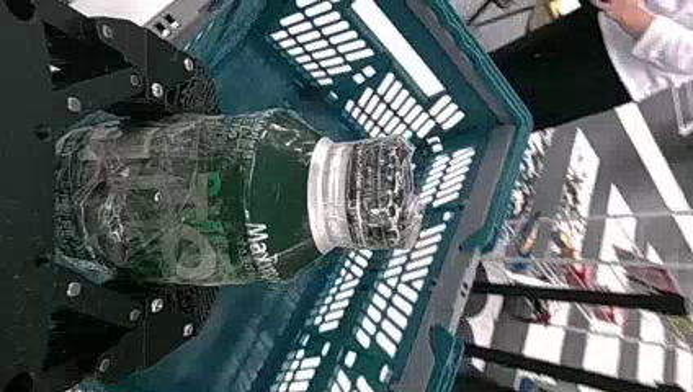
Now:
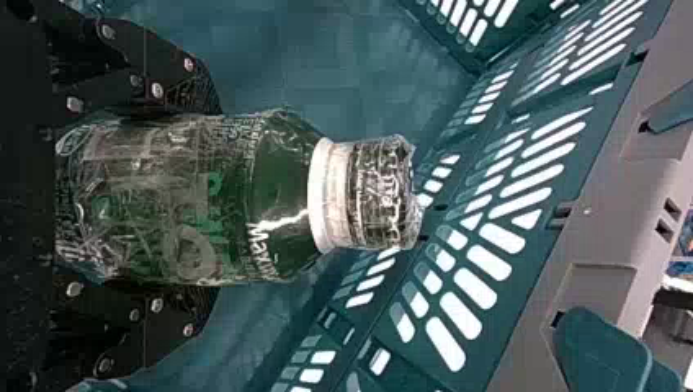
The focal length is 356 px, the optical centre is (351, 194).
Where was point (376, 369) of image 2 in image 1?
[349, 363]
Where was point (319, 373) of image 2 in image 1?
[311, 371]
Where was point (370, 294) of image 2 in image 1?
[336, 322]
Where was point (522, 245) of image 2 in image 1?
[417, 297]
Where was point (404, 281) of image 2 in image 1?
[359, 313]
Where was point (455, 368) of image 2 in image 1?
[392, 354]
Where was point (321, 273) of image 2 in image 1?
[293, 309]
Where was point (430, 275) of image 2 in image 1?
[373, 310]
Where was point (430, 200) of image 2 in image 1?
[366, 262]
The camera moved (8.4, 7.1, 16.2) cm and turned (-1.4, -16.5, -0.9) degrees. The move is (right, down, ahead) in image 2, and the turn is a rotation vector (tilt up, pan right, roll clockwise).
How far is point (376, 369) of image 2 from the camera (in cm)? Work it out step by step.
Same point in image 1: (349, 363)
Lens distortion: small
Corrected for the turn = (349, 363) rotated by (1.4, 16.5, 0.9) degrees = (451, 360)
Shift in x = 451 − 376 = 75 px
Pixels from centre = 451 − 351 = 100 px
Depth = (focal length × move right − pixels from centre × move ahead) ÷ shift = (356 × 8.4 − 100 × 16.2) ÷ 75 = (2990.4 − 1620) ÷ 75 = 1370.4 ÷ 75 = 18.3 cm
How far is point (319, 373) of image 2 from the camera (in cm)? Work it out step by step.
Same point in image 1: (311, 371)
Lens distortion: small
Corrected for the turn = (311, 371) rotated by (1.4, 16.5, 0.9) degrees = (411, 362)
Shift in x = 411 − 319 = 92 px
Pixels from centre = 411 − 351 = 60 px
Depth = (focal length × move right − pixels from centre × move ahead) ÷ shift = (356 × 8.4 − 60 × 16.2) ÷ 92 = (2990.4 − 972) ÷ 92 = 2018.4 ÷ 92 = 21.9 cm
